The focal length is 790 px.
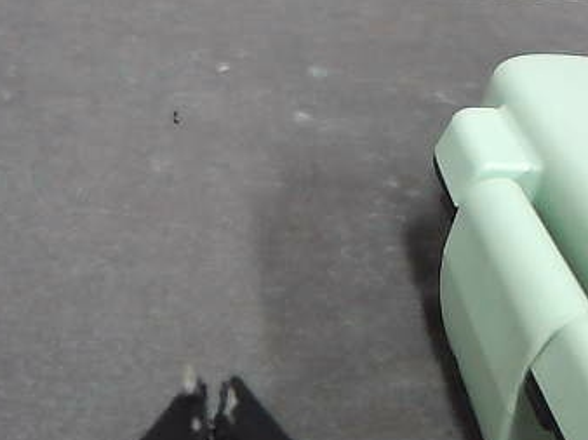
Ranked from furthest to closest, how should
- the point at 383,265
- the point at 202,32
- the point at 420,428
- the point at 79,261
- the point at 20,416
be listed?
the point at 202,32, the point at 383,265, the point at 79,261, the point at 420,428, the point at 20,416

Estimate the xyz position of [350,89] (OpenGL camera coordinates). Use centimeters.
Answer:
(3.6, 8.4, -51.5)

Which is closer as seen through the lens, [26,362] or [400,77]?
[26,362]

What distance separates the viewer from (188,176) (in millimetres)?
405

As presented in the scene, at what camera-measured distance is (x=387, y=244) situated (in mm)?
374

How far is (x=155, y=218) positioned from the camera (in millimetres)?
369

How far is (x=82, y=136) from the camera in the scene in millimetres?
425

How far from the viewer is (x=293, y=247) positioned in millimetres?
362

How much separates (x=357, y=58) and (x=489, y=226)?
32.1 cm

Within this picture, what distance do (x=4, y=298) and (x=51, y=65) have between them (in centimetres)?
23.6

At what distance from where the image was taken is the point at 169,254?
347 mm

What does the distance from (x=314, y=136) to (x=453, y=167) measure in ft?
0.538

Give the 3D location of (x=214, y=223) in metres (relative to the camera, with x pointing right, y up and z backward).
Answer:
(-0.037, -0.002, -0.371)

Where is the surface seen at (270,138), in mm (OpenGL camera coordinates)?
(-13, 46, -448)

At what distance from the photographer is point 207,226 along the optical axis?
0.367m

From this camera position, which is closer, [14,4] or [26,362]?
[26,362]

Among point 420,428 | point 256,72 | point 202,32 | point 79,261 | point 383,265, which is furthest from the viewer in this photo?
point 202,32

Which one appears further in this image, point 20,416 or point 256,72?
point 256,72

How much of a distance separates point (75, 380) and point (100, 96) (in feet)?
0.776

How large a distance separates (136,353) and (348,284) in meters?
0.100

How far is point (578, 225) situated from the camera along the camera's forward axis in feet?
0.832

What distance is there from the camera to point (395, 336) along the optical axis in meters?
0.320

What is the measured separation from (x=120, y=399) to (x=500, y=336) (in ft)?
0.421
